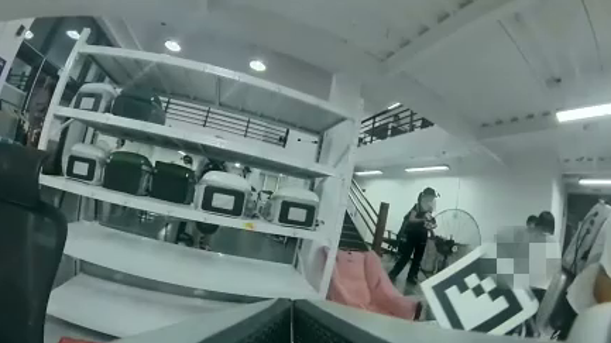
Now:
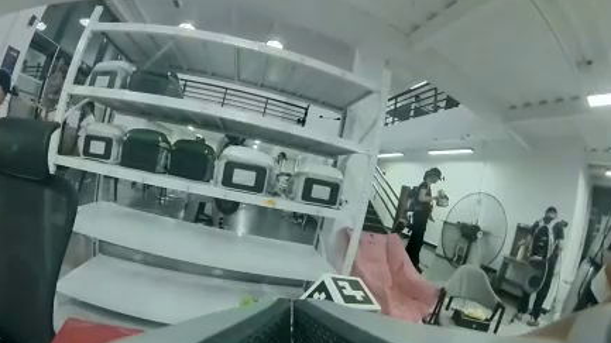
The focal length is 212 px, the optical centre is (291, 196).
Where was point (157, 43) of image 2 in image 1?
[142, 66]
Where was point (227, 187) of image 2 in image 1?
[207, 210]
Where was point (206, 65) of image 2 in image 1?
[188, 89]
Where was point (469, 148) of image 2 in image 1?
[444, 165]
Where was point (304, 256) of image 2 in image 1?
[283, 275]
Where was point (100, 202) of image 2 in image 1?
[82, 222]
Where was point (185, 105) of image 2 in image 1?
[168, 131]
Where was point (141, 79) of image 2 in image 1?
[126, 104]
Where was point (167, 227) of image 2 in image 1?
[148, 248]
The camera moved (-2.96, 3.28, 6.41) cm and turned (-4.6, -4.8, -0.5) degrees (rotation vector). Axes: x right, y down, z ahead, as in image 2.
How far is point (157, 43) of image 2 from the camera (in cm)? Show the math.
Match in image 1: (142, 66)
Lens distortion: too large to triangulate
Depth ≈ 104.4 cm
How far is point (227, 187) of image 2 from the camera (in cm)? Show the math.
Match in image 1: (207, 210)
Lens distortion: small
Without the rotation = (207, 210) rotated by (4.6, 4.8, 0.5) degrees = (227, 192)
Disparity in y = 192 - 187 = 5 px, too small to triangulate
Depth ≈ 112.2 cm
